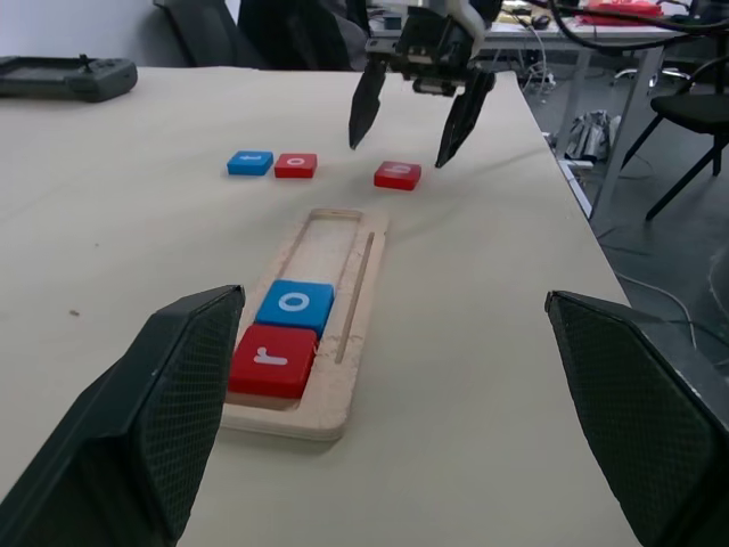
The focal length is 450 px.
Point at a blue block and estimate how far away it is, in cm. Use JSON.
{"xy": [300, 304], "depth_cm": 21.7}
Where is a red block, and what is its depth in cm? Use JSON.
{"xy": [275, 356], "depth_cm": 19.0}
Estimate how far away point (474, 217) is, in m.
0.322
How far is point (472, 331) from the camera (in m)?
0.222
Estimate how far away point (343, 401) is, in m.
0.181
